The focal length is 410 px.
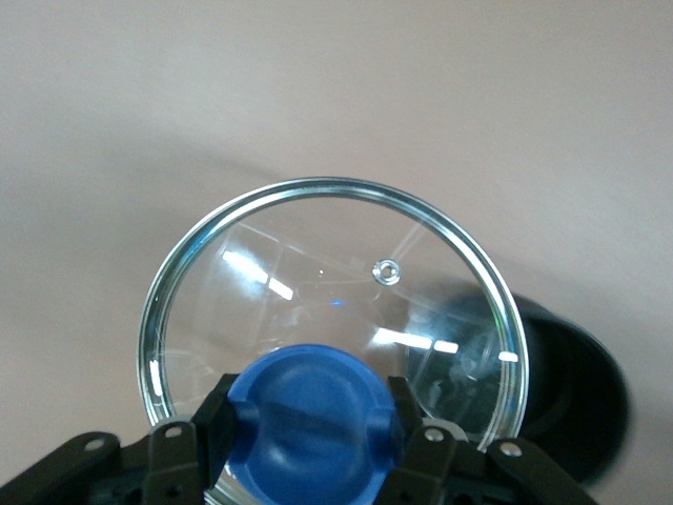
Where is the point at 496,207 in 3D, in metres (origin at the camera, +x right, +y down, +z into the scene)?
(0.142, -0.044, 0.367)

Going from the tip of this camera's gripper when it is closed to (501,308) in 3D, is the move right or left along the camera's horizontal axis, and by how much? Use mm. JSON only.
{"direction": "right", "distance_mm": 79}

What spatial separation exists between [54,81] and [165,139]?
0.419ft

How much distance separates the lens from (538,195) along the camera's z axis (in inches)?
14.19

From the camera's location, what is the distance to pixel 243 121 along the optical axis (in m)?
0.38

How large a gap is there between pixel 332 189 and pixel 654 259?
1.101 feet

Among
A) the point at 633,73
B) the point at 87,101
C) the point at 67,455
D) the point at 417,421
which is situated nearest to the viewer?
the point at 67,455

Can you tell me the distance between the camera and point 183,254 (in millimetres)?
177

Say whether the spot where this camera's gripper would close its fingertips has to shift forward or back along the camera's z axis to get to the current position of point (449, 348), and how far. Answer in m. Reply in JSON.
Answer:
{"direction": "forward", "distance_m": 0.052}

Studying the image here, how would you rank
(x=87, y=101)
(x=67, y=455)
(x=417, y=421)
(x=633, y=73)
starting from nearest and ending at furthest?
(x=67, y=455)
(x=417, y=421)
(x=633, y=73)
(x=87, y=101)

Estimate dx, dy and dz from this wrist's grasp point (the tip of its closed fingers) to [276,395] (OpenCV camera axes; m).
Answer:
(-0.011, -0.016, -0.028)

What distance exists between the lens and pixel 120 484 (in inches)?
4.03

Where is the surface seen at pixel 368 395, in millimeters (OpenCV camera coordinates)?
(9, 45, 133)

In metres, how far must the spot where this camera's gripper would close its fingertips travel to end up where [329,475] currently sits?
0.03

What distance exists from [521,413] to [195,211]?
0.34 metres

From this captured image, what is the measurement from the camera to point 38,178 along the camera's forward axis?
41.9 centimetres

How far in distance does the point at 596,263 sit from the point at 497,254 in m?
0.09

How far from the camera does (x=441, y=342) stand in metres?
0.22

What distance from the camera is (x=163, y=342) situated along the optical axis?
18.4 centimetres

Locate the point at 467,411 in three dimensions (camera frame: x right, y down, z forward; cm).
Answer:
(6.3, 7.6, 19.9)

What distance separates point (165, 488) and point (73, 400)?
0.47 meters

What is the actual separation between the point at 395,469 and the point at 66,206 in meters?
0.45

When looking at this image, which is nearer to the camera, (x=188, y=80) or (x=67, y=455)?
(x=67, y=455)

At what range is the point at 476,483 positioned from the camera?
10.4cm

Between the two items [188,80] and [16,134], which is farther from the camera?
[16,134]

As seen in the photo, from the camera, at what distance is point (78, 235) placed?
16.67 inches

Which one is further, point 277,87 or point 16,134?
point 16,134
